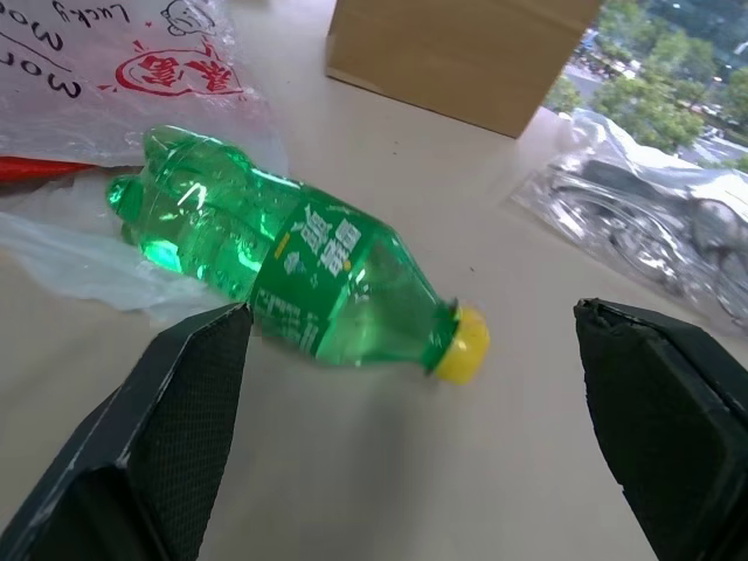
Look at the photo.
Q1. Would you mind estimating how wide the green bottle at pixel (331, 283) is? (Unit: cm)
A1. Just about 6.1 cm.

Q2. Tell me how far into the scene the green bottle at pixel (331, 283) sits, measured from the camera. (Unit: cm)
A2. Estimated at 16.6 cm.

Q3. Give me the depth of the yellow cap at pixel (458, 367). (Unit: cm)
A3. The depth is 18.4 cm.

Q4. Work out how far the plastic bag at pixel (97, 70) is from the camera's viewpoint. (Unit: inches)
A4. About 8.5 in from the camera.

